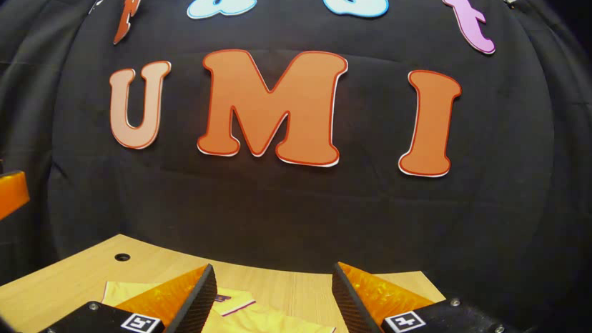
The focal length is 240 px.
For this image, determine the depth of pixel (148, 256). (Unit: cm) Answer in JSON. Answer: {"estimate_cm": 51.8}
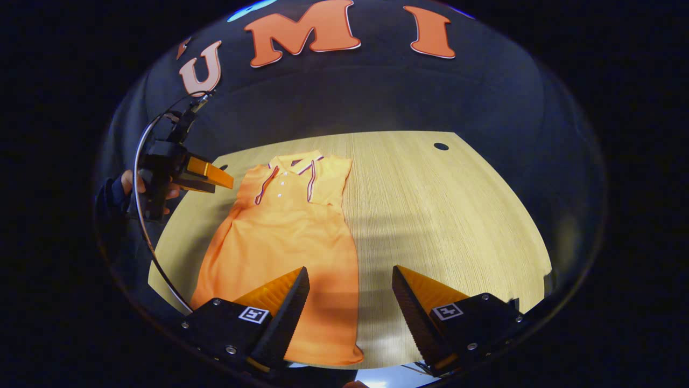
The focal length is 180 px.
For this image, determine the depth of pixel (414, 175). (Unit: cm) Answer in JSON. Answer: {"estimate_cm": 39.2}
